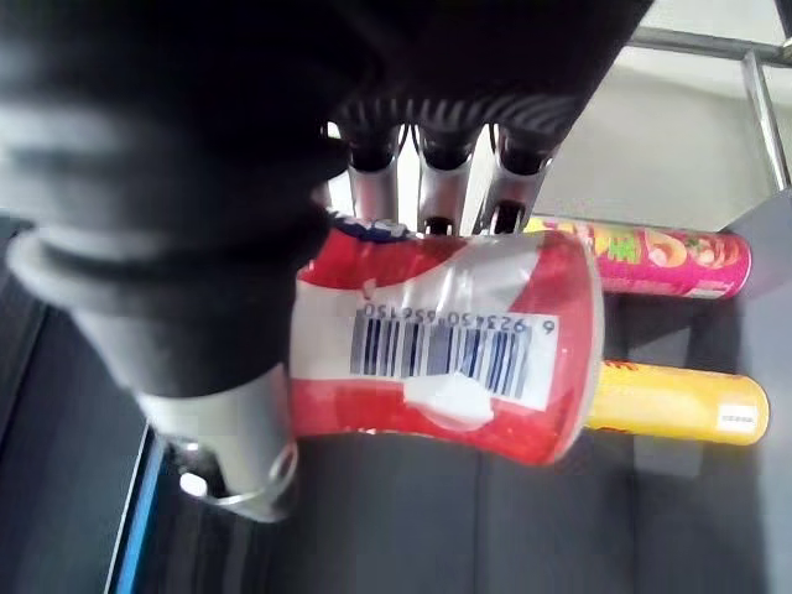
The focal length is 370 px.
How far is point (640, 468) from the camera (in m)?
0.418
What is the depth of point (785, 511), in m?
0.259
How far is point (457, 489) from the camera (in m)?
0.419
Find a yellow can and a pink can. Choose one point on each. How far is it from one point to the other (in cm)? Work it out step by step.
Yellow can: pixel (675, 401), depth ≈ 27.6 cm
Pink can: pixel (656, 260), depth ≈ 30.3 cm
Offset in the image plane ≈ 10.8 cm
Depth offset = 30.3 − 27.6 = 2.7 cm
Total distance = √(offset in the image plane² + depth offset²) = √(10.8² + 2.7²) = 11.1 cm
